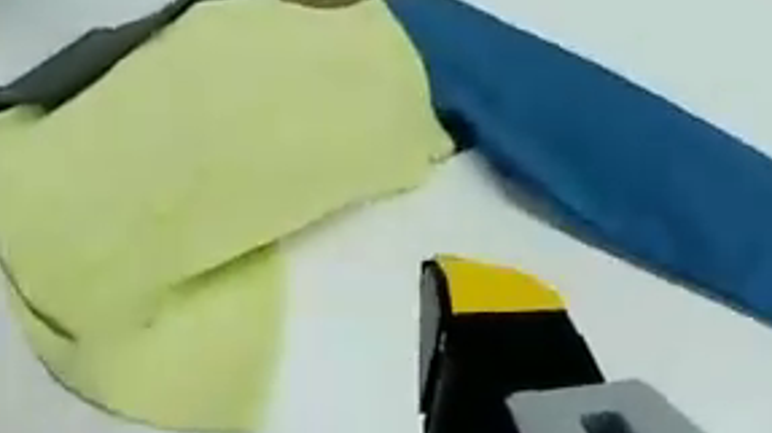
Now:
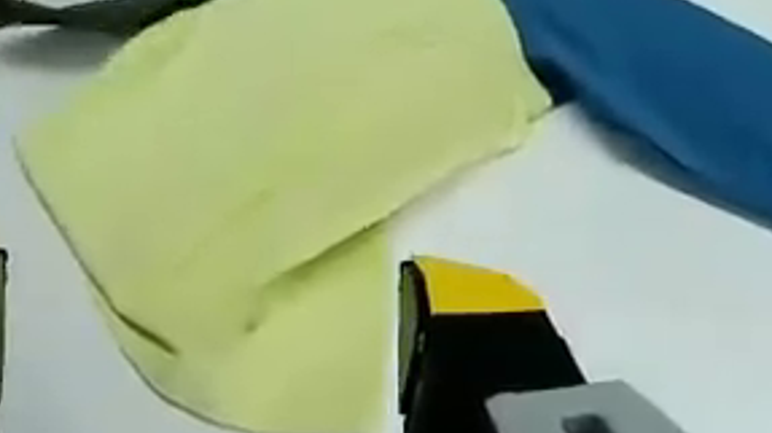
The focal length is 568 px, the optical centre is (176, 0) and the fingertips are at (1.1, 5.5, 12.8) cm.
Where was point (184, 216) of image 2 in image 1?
[98, 222]
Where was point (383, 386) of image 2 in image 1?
[269, 387]
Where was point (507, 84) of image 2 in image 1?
[412, 130]
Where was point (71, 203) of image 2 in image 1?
out of view
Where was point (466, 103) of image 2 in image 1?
[372, 144]
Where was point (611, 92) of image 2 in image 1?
[513, 143]
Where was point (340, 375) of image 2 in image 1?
[228, 375]
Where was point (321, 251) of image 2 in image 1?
[221, 262]
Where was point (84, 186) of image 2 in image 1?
[11, 189]
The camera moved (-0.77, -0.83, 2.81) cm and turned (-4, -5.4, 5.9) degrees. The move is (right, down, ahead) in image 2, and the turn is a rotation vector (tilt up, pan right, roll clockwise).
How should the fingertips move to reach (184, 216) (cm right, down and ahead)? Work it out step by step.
Match in image 1: (98, 222)
Lens distortion: too large to triangulate
Depth by eye ≈ 31.3 cm
Right of the camera ≈ 0.4 cm
Down from the camera ≈ 12.6 cm
Offset = (right, down, depth) − fingertips = (0.4, 12.6, 31.3) − (1.1, 5.5, 12.8) = (-0.7, 7.1, 18.5) cm
Between the fingers? no
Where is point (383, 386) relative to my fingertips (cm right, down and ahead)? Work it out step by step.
Match in image 1: (269, 387)
Lens distortion: too large to triangulate
Depth by eye ≈ 18.0 cm
Right of the camera ≈ 8.4 cm
Down from the camera ≈ 15.7 cm
Offset = (right, down, depth) − fingertips = (8.4, 15.7, 18.0) − (1.1, 5.5, 12.8) = (7.3, 10.2, 5.2) cm
Between the fingers? no
